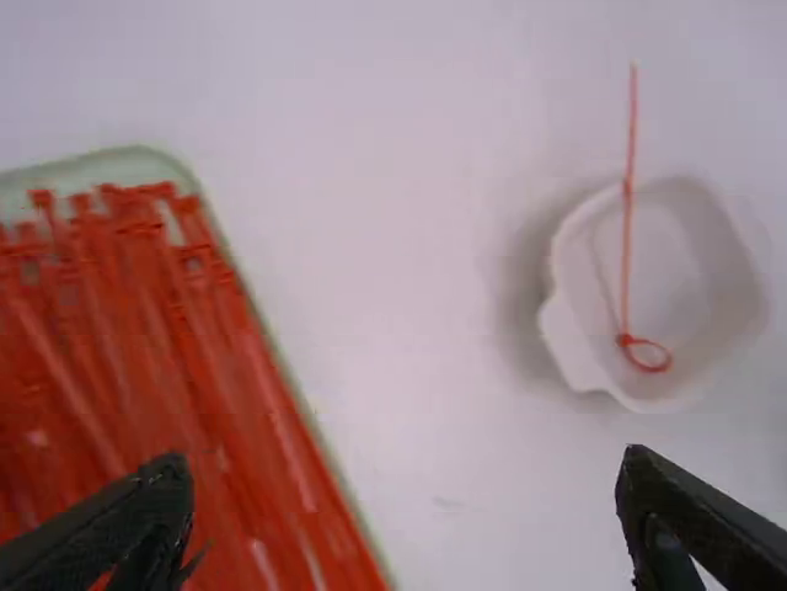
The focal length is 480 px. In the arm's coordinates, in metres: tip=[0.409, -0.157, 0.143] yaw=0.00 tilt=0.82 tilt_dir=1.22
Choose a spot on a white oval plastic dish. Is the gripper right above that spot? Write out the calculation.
White oval plastic dish: at (701, 304)
Going straight down, the gripper lands at: (293, 457)
Offset right in the picture ≈ 0.320 m
Offset up in the picture ≈ 0.115 m
Picture right, in the arm's axes = (cos(yaw), sin(yaw)) = (cos(0.00), sin(0.00)) = (1.000, 0.000)
Picture up, in the arm's axes = (-sin(yaw), cos(yaw)) = (0.000, 1.000)
Move = offset right · picture right + offset up · picture up = 0.320 · (1.000, 0.000) + 0.115 · (0.000, 1.000) = (0.320, 0.115) m
Target = tip + move = (0.409, -0.157) + (0.320, 0.115) = (0.729, -0.042) m
Length of the move = √(0.320² + 0.115²) = 0.340 m
Lined up (within 0.02 m)? 0.340 ≥ 0.02, so no
